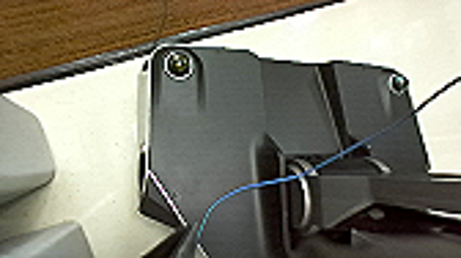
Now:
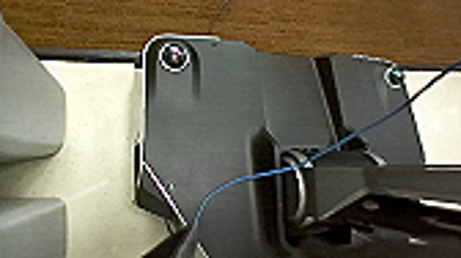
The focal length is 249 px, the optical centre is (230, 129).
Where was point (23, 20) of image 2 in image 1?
out of view
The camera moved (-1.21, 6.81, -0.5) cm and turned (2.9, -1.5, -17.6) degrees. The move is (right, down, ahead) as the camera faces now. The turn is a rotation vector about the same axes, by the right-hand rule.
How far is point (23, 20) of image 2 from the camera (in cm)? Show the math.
Match in image 1: out of view, so can't triangulate
Estimated depth ≈ 68.8 cm
